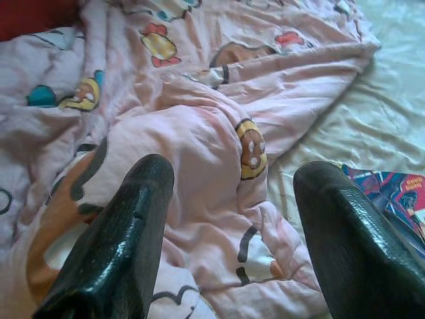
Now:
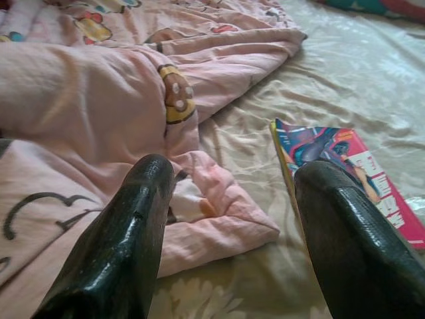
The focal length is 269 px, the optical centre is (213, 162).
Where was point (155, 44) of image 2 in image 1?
[221, 69]
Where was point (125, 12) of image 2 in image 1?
[187, 18]
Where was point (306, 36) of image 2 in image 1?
[379, 47]
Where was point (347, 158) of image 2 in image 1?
[414, 213]
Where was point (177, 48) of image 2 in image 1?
[243, 72]
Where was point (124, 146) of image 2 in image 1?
[204, 207]
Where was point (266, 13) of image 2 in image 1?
[334, 8]
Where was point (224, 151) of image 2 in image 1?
[290, 200]
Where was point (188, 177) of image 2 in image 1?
[258, 233]
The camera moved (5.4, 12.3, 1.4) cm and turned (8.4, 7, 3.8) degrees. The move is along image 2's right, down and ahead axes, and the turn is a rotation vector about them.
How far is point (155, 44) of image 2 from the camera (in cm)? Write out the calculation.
In image 1: (221, 69)
Lens distortion: small
Without the rotation = (221, 69) rotated by (-8.4, -7, -3.8) degrees = (184, 112)
Shift in y = 112 - 44 = 68 px
Pixels from centre = 112 - 162 = -50 px
Depth = (focal length × move down - pixels from centre × move ahead) / shift = (269 × 12.3 - (-50) × 1.4) / 68 = (3308.7 - (-70)) / 68 = 3378.7 / 68 = 49.7 cm
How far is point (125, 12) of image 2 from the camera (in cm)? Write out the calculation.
In image 1: (187, 18)
Lens distortion: small
Without the rotation = (187, 18) rotated by (-8.4, -7, -3.8) degrees = (148, 66)
Shift in y = 66 - 12 = 54 px
Pixels from centre = 66 - 162 = -96 px
Depth = (focal length × move down - pixels from centre × move ahead) / shift = (269 × 12.3 - (-96) × 1.4) / 54 = (3308.7 - (-134.4)) / 54 = 3443.1 / 54 = 63.8 cm
